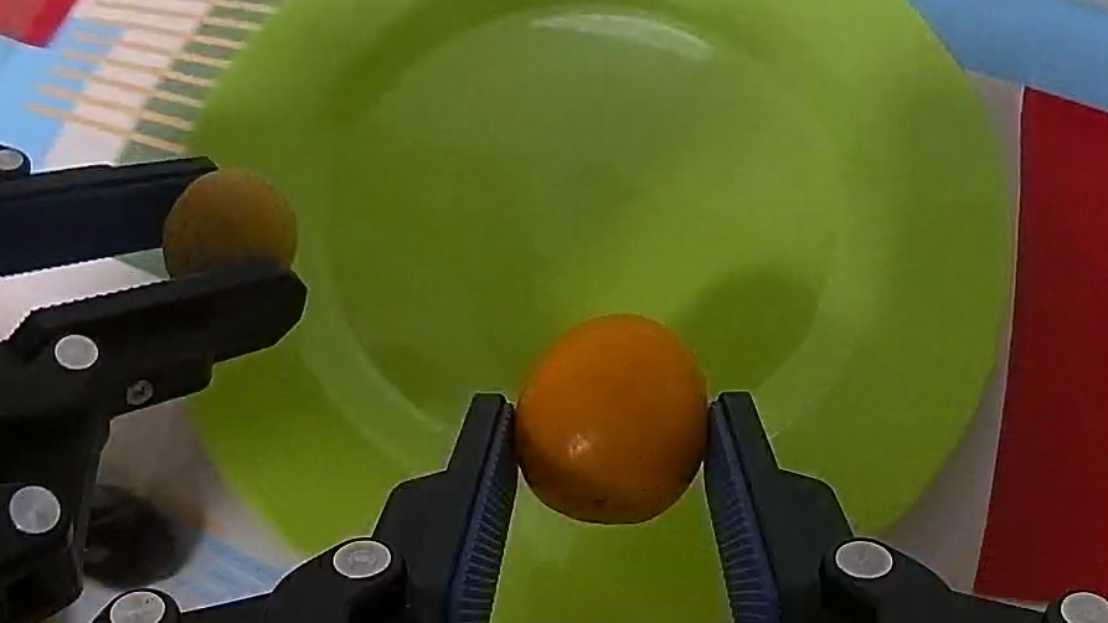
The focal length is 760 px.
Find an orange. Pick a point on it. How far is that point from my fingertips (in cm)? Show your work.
Where the fingertips would meet: at (617, 419), depth ~ 12.9 cm
Orange: at (616, 401), depth ~ 11.2 cm
Ahead = object depth - fingertip depth = 11.2 - 12.9 = -1.7 cm
Right of the fingertips ~ 0.0 cm
Down from the fingertips ~ -0.8 cm
Total distance = sqrt(ahead**2 + right**2 + down**2) = sqrt((-1.7)**2 + 0.0**2 + (-0.8)**2) = 1.9 cm
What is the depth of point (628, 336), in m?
0.120
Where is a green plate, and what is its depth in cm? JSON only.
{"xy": [547, 104], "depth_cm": 20.9}
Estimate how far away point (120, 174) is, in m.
0.123
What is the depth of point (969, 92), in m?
0.188
